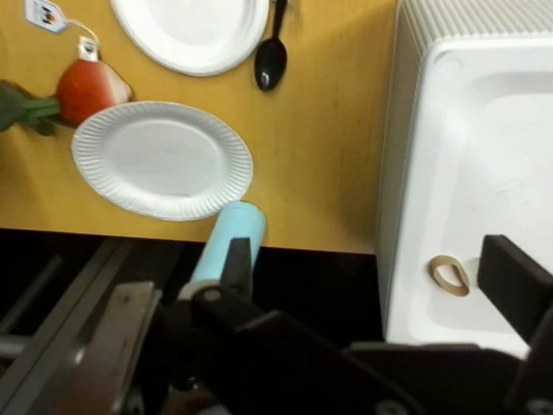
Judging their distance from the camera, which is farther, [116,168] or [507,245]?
[116,168]

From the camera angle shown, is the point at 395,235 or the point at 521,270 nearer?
the point at 521,270

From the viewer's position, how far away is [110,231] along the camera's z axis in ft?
2.251

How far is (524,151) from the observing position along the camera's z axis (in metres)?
0.319

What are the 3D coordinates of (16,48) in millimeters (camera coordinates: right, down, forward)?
(-314, -193, 525)

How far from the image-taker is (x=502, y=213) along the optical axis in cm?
35.5

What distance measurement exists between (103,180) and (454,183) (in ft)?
1.493

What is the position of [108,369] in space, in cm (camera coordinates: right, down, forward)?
(-3.4, 3.3, 8.8)

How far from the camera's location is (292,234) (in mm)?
611

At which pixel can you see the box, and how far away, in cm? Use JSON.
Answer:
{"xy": [500, 196], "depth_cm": 34.5}

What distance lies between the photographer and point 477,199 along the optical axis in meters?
0.351

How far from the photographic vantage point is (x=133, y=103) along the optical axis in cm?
49.3

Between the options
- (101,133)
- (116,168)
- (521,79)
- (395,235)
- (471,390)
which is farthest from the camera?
(116,168)

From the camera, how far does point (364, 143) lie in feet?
1.667

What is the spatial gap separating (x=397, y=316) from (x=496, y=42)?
0.926 feet

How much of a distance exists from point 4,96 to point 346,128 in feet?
1.381

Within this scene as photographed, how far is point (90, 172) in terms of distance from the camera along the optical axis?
57.7 centimetres

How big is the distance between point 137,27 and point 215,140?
147mm
